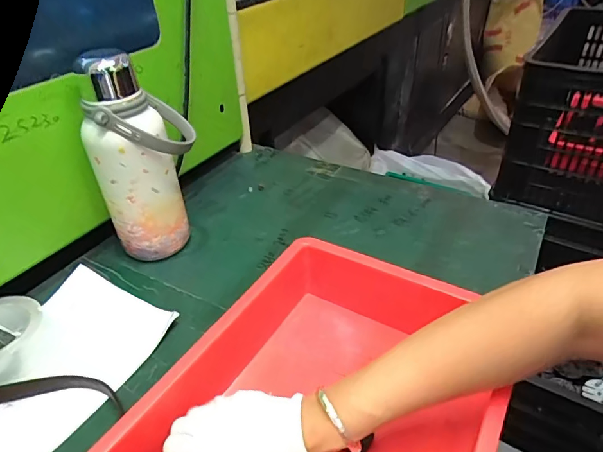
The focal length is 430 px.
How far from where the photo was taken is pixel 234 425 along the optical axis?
14.25 inches

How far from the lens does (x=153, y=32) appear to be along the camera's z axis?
63.5 cm

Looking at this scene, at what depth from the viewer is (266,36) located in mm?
1025

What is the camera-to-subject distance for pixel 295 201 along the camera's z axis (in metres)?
0.756

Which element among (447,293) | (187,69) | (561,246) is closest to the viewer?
(447,293)

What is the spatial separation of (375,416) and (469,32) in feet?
7.003

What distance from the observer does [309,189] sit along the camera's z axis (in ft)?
2.565

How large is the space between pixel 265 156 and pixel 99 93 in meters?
0.402

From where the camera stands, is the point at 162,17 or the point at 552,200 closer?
the point at 162,17

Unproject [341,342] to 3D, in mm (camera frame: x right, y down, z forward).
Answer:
(47, 136, 507)

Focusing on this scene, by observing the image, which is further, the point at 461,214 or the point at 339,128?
the point at 339,128

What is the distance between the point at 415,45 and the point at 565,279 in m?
1.618

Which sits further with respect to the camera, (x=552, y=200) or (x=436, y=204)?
(x=552, y=200)

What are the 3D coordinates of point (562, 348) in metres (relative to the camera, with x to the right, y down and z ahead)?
(0.190, 0.089, 0.315)

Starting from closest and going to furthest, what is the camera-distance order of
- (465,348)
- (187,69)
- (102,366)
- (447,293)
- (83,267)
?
(465,348), (447,293), (102,366), (83,267), (187,69)

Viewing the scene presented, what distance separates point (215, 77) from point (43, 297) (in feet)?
1.453

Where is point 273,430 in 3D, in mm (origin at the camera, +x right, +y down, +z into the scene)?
(-23, 169, 358)

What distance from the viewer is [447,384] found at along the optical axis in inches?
13.16

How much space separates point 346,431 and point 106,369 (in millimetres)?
304

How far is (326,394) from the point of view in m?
0.355

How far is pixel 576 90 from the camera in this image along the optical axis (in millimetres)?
749

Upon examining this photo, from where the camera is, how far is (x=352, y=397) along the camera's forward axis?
1.145 ft

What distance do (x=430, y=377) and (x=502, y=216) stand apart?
0.419 m
